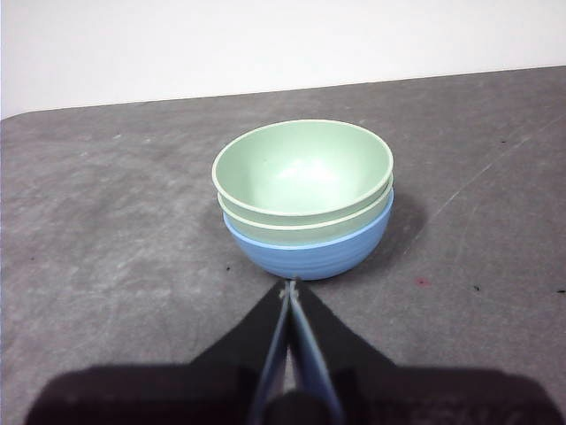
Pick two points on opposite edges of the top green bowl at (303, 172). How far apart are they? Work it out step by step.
Real size ≈ 12.8 cm
Opposite edges: (213, 180), (392, 164)
Size in the image = √((392 - 213)² + (180 - 164)²) = 180 px
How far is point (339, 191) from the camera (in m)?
0.355
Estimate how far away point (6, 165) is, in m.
0.656
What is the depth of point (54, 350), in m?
0.296
